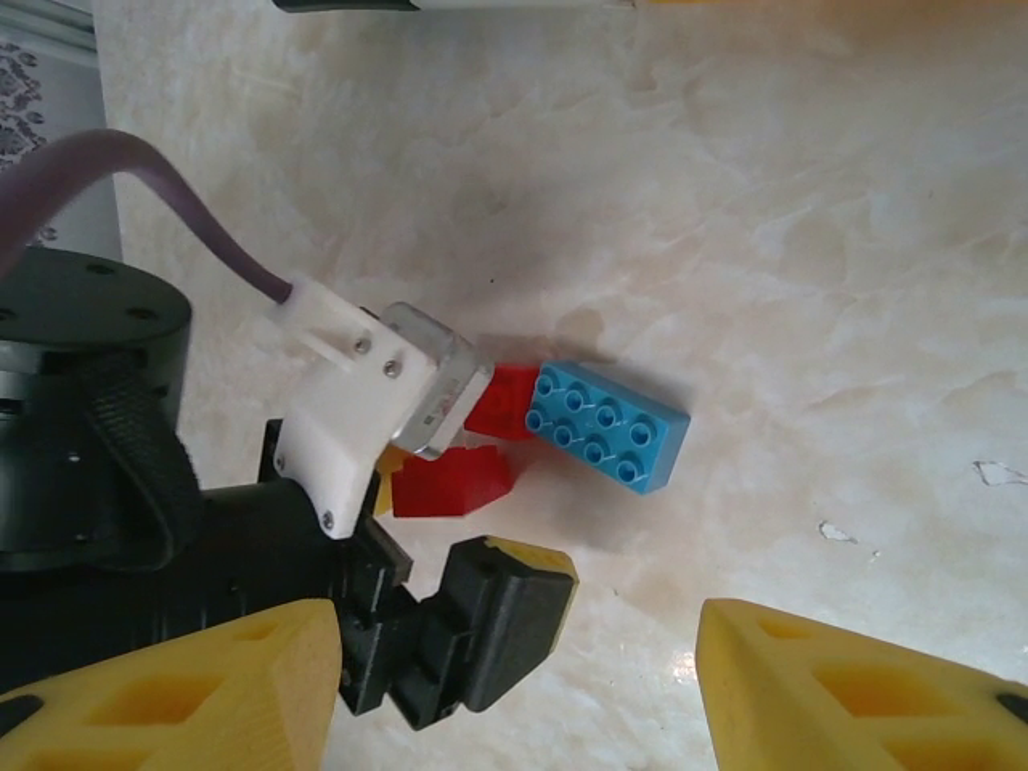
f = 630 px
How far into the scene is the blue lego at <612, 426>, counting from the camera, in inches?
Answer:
10
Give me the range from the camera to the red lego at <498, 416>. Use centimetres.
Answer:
28
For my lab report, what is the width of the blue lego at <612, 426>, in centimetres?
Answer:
3
